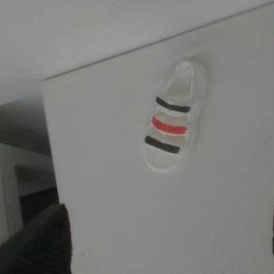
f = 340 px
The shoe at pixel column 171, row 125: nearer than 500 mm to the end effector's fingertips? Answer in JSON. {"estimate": true}
